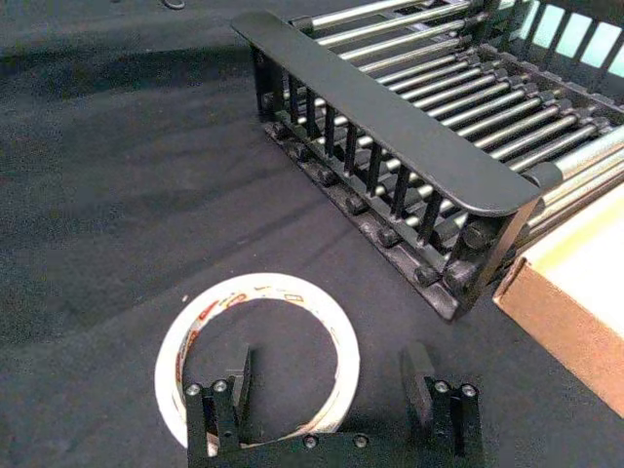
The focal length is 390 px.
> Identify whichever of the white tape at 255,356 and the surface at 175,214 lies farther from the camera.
the surface at 175,214
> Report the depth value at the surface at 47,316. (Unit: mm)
about 206 millimeters
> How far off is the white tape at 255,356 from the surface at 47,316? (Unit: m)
about 0.118 meters
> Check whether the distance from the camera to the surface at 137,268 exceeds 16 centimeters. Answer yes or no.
yes
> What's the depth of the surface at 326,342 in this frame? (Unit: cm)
about 19.3 centimeters
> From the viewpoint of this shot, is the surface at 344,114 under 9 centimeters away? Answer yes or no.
no
